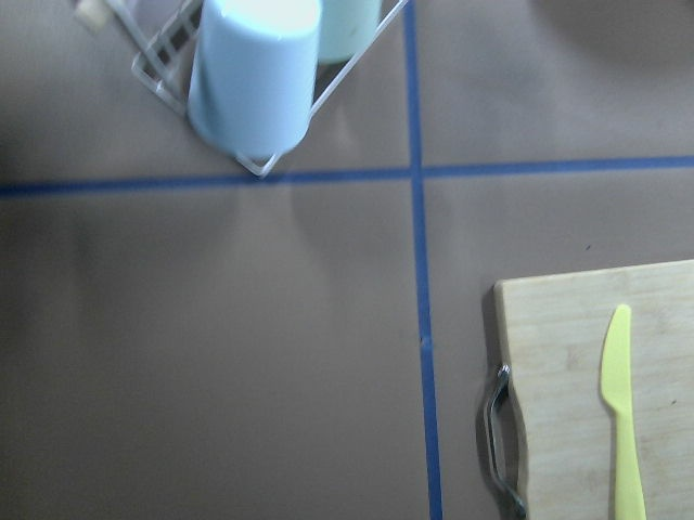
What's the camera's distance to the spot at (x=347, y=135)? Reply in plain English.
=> 40.5 centimeters.
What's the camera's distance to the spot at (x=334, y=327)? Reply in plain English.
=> 39.4 centimeters.
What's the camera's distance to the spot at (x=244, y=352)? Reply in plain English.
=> 39.0 centimeters.
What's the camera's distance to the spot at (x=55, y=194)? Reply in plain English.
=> 39.2 centimeters.
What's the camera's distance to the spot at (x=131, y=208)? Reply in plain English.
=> 39.3 centimeters.
